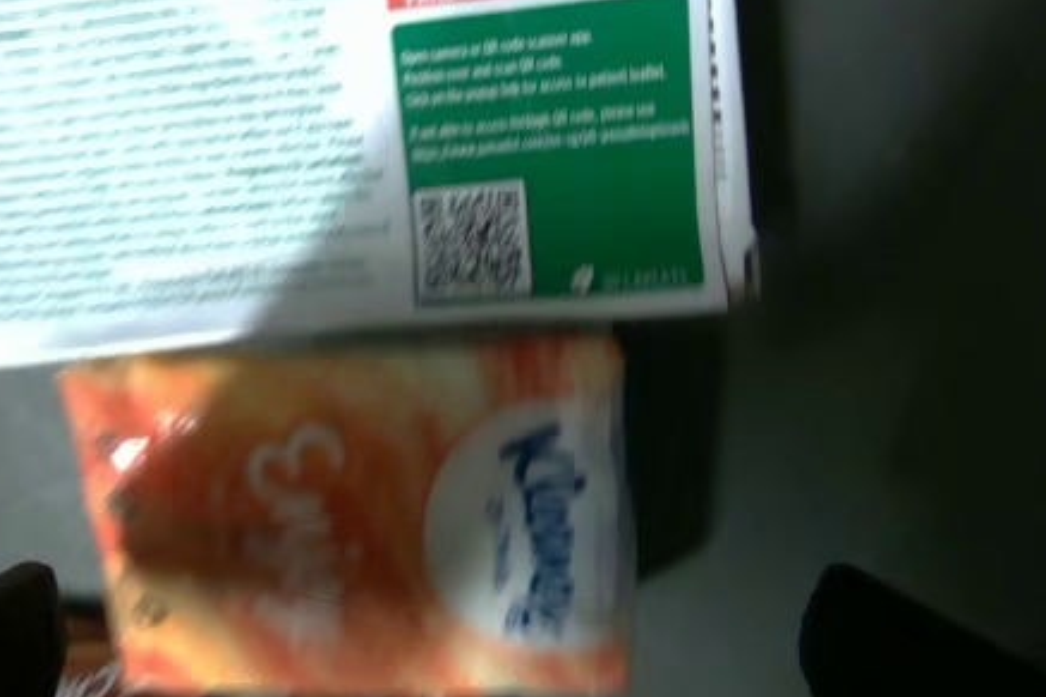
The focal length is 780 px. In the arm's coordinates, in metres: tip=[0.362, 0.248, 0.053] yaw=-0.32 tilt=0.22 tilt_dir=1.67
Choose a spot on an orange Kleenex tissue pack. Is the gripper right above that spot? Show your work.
Orange Kleenex tissue pack: pixel (372, 508)
Going straight down, the gripper lands at: (423, 580)
Error right in the image: about -0.006 m
Error up in the image: about 0.009 m
Image right, in the arm's axes = (cos(yaw), sin(yaw)) = (cos(-0.32), sin(-0.32)) = (0.949, -0.315)
Image up, in the arm's axes = (-sin(yaw), cos(yaw)) = (0.315, 0.949)
Move = error right * image right + error up * image up = -0.006 * (0.949, -0.315) + 0.009 * (0.315, 0.949) = (-0.003, 0.010) m
New position = tip + move = (0.362, 0.248) + (-0.003, 0.010) = (0.359, 0.258) m
Length of the move = sqrt((-0.003)^2 + 0.010^2) = 0.010 m
Lined up (within 0.02 m)? 0.010 < 0.02, so yes
